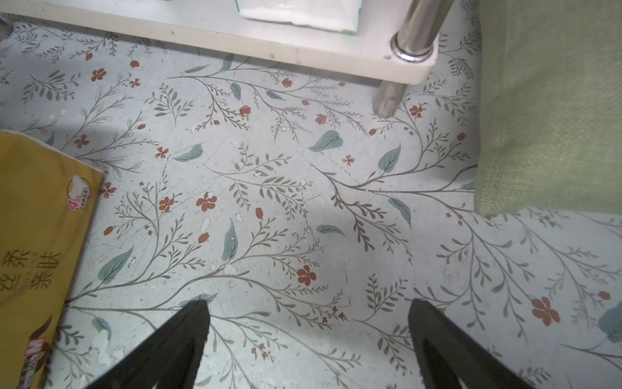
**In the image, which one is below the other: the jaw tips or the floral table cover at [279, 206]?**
the jaw tips

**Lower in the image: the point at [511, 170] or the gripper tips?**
the gripper tips

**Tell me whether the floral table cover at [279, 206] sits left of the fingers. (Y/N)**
Y

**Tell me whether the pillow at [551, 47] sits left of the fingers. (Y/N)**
N

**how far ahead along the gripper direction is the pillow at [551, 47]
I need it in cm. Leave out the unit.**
9.5

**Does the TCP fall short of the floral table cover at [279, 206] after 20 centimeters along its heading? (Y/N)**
N

